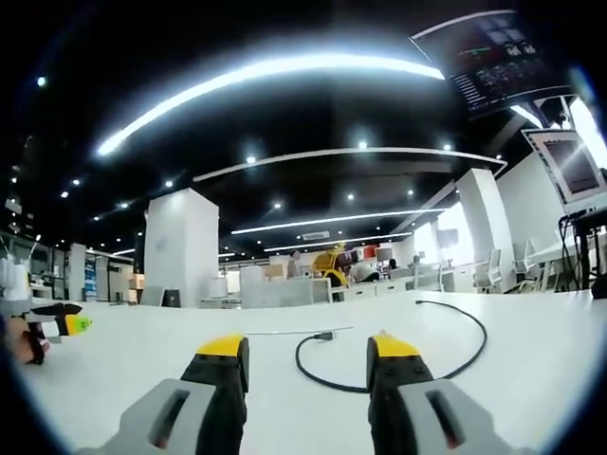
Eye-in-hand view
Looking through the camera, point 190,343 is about 37.3 cm away.
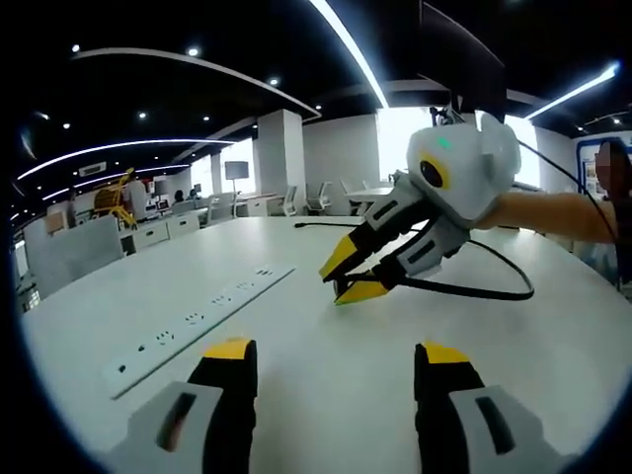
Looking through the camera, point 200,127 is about 366.3 cm away.
